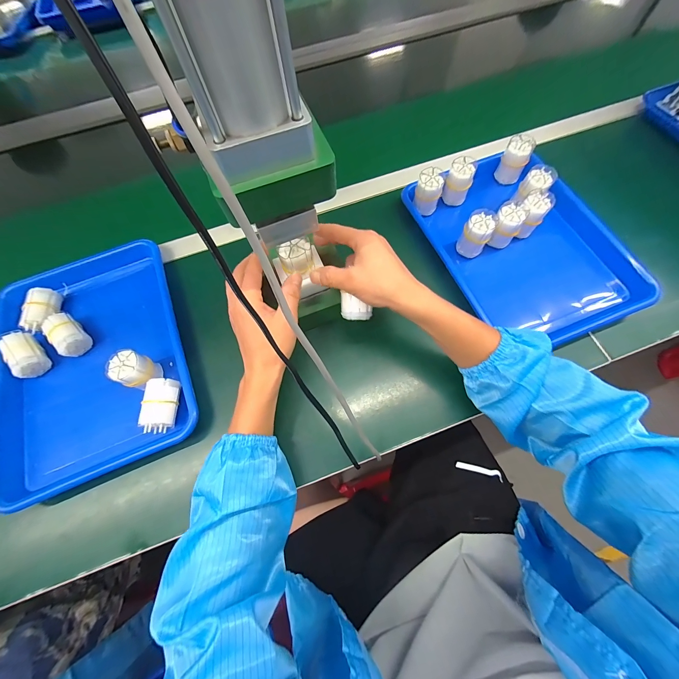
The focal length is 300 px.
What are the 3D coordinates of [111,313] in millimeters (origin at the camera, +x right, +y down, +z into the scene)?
(-365, -42, 473)

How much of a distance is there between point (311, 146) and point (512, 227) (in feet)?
1.09

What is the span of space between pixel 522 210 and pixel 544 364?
0.24 m

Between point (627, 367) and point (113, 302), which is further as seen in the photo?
point (627, 367)

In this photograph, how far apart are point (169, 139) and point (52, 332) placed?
1.190 feet

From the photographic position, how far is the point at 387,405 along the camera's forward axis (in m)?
0.39

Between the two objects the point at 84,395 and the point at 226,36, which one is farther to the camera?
the point at 84,395

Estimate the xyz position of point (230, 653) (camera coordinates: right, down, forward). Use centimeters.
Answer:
(-8.4, 24.2, 22.8)

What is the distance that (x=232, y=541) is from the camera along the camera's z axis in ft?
0.92

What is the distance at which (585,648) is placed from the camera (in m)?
0.20

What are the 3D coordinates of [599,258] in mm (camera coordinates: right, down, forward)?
(397, -124, 451)

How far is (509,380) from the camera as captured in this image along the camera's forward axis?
303 mm

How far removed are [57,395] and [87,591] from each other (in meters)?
0.36

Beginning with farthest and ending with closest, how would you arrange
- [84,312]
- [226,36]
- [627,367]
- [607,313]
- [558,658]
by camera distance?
1. [627,367]
2. [84,312]
3. [607,313]
4. [558,658]
5. [226,36]

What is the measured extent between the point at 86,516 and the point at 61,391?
19.2cm

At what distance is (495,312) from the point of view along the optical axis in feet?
1.51

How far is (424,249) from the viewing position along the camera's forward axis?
0.50 metres

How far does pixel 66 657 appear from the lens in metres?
0.47

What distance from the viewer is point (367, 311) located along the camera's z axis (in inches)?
14.31

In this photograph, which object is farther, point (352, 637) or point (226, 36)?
point (352, 637)

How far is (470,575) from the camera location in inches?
15.43

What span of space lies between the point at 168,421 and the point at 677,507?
48.2 cm

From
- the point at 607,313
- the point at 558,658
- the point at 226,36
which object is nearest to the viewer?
the point at 226,36
